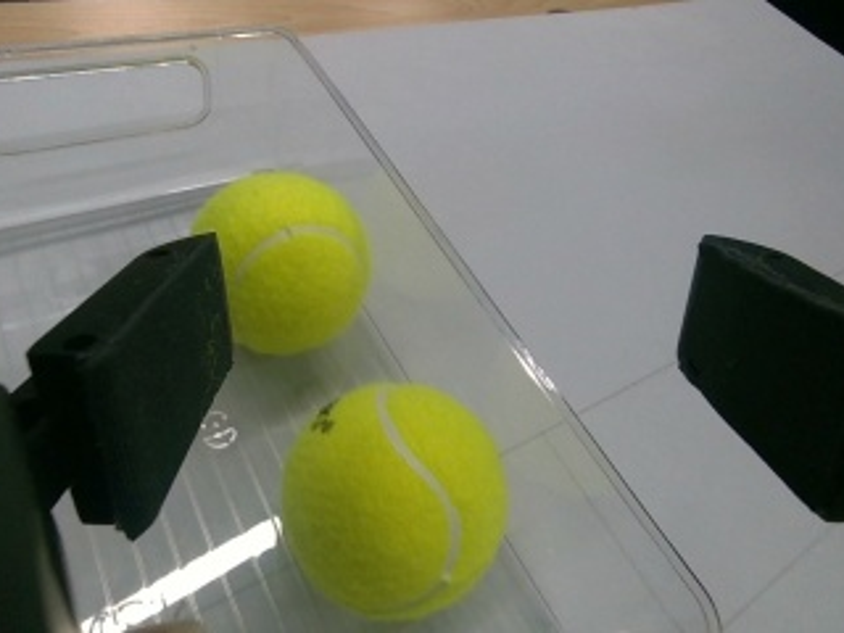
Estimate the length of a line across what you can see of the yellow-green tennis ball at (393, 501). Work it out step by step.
Actual size ≈ 6.3 cm
Endpoints: (283, 501), (507, 501)
Size in the image = 507 - 283 = 224 px
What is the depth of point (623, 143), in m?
0.38
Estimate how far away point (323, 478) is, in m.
0.15
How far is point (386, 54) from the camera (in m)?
0.39
